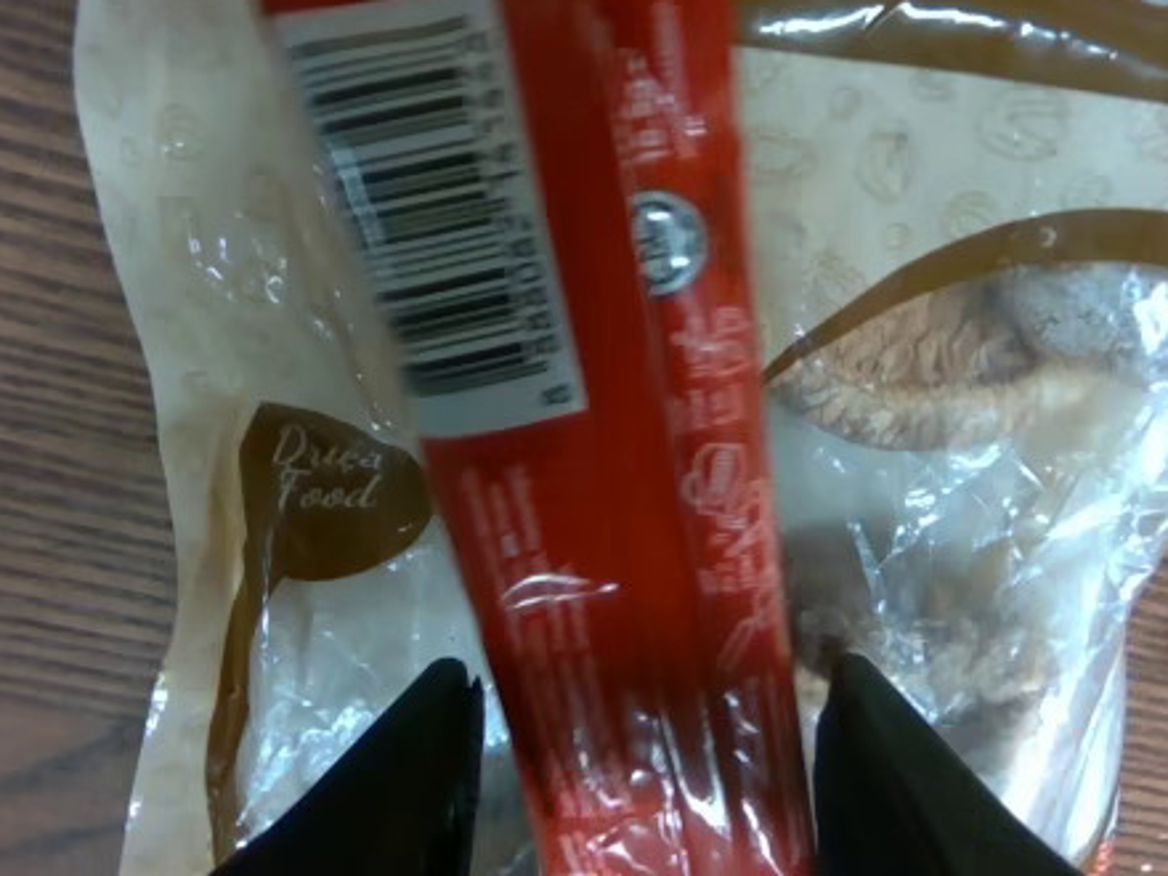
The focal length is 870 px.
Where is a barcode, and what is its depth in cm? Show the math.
Location: (399, 62)
Opposite edges: (385, 2), (482, 431)
Apparent size = √((482 − 385)² + (431 − 2)²) = 440 px
Actual size ≈ 3.1 cm
Distance = focal length × actual size / apparent size = 870 × 3.1 / 440 = 6.1 cm
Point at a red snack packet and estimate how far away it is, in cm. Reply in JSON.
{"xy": [606, 500], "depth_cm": 7.0}
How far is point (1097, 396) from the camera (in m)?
0.08
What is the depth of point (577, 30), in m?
0.06
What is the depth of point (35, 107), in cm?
9.0
